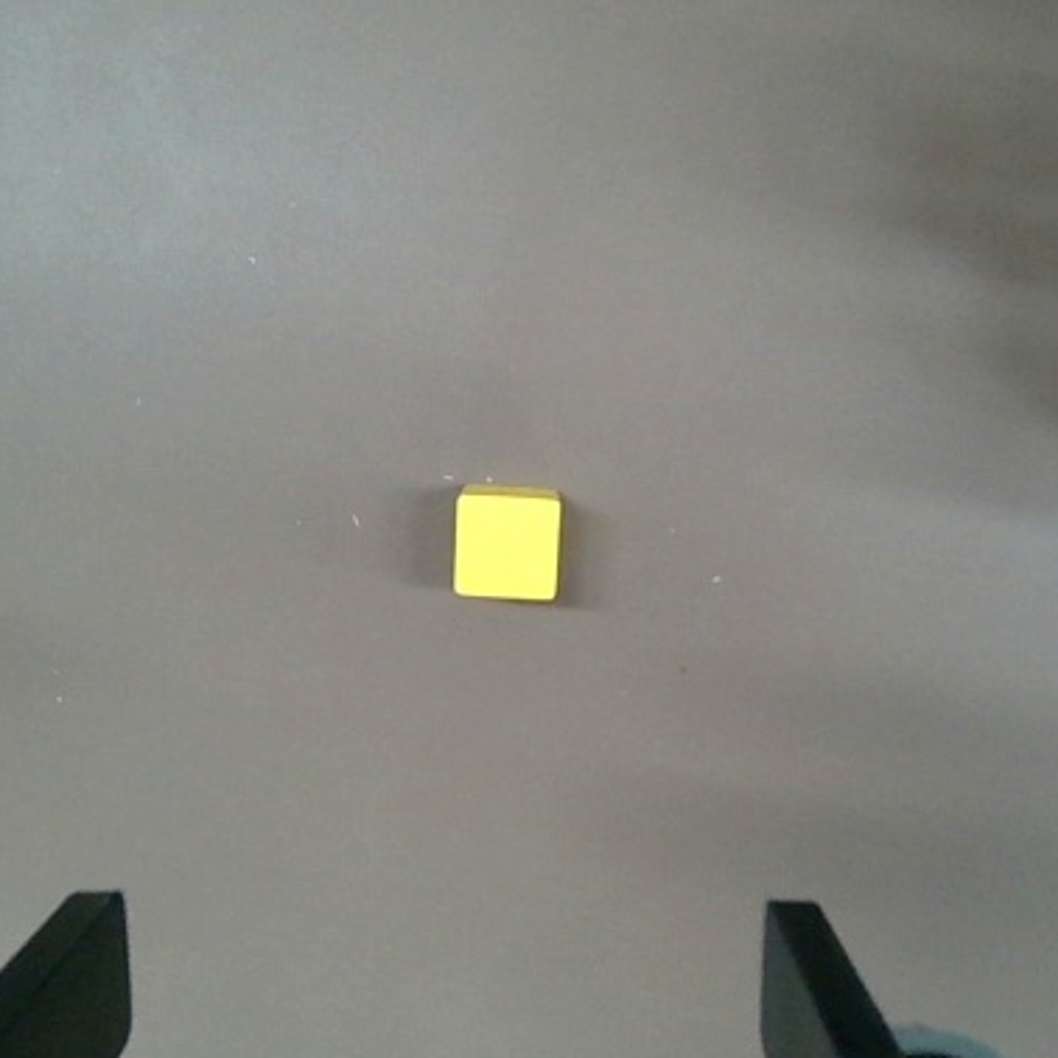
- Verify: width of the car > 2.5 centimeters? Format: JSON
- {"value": null}
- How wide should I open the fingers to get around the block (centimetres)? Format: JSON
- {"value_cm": 5.2}
